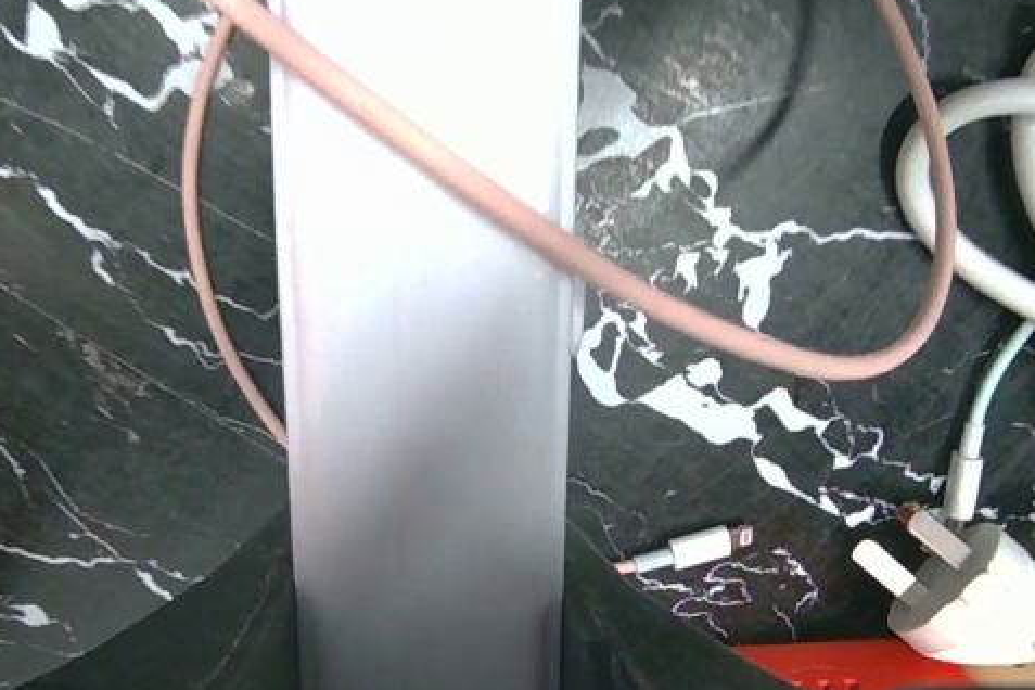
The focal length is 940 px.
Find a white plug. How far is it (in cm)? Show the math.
Position in the image: (988, 608)
Edges: (927, 655), (1012, 540)
Span in the image = √((1012 − 927)² + (655 − 540)²) = 143 px
Real span ≈ 3.3 cm
Distance = focal length × real span ÷ span in the image = 940 × 3.3 ÷ 143 = 21.7 cm
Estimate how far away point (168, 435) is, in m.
0.211
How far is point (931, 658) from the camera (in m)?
0.221
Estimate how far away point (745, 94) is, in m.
0.196
